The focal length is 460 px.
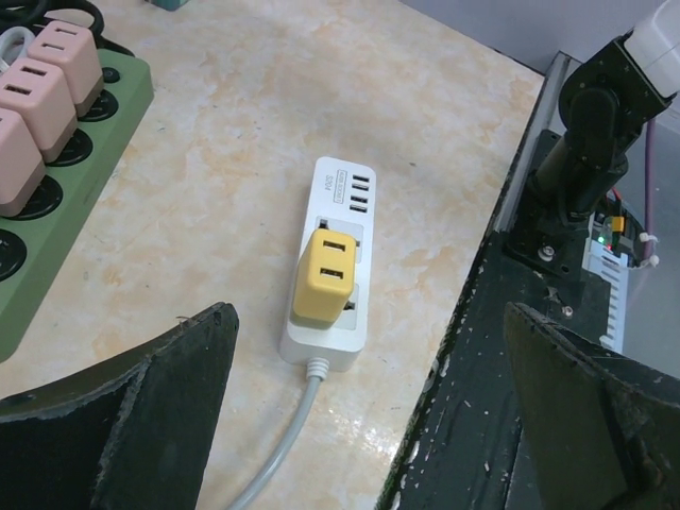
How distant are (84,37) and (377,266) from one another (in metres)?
0.247

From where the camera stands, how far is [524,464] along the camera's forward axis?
0.276m

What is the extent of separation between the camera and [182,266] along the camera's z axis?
31.1cm

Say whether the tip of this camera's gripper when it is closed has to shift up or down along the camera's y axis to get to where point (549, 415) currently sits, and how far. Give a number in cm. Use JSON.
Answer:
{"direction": "down", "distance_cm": 2.0}

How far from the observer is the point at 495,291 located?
1.169 feet

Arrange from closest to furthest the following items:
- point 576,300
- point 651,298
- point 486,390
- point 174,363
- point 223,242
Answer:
1. point 174,363
2. point 486,390
3. point 223,242
4. point 576,300
5. point 651,298

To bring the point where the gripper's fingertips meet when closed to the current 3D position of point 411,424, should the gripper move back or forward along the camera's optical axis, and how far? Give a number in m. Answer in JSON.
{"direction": "forward", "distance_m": 0.136}

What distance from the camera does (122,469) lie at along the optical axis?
3.31 inches

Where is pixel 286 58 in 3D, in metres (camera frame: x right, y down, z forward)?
(-0.054, -0.200, 0.470)

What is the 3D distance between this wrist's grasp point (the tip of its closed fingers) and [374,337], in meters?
0.169

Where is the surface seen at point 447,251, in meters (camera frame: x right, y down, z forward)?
(0.089, -0.003, 0.372)

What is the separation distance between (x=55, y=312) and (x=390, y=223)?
0.777 ft

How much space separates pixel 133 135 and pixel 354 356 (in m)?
0.245

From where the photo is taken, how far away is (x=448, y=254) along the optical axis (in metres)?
0.371

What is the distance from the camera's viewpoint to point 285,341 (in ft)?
0.905

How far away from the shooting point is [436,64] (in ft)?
1.749

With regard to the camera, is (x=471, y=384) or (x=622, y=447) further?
(x=471, y=384)

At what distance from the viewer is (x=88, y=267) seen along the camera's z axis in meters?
0.296

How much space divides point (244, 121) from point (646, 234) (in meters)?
0.396

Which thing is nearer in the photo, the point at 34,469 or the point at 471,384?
the point at 34,469

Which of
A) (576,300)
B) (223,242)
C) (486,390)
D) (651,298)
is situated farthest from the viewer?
(651,298)

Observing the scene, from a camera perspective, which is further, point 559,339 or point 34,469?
point 559,339

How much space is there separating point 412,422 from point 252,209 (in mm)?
190

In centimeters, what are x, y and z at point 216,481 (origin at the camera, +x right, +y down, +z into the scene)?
(-6.5, 11.9, 24.4)

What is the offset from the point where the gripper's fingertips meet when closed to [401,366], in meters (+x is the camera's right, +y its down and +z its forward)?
(0.032, 0.055, 0.156)

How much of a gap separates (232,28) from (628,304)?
46.5 cm

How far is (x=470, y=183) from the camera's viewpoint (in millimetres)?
427
